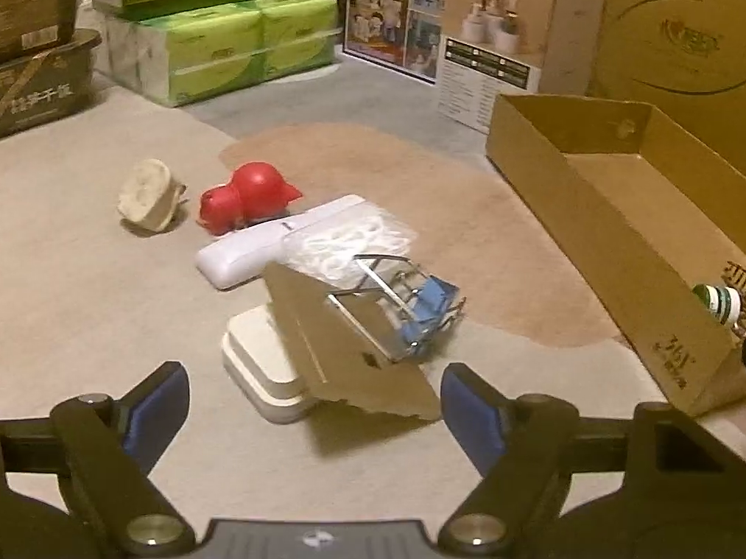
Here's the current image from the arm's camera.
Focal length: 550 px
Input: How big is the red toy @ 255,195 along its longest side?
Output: Around 66 millimeters, longest side.
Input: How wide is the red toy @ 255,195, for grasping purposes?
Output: About 37 millimeters, judging by the image.
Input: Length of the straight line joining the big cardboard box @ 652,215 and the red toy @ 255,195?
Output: Around 360 millimeters.
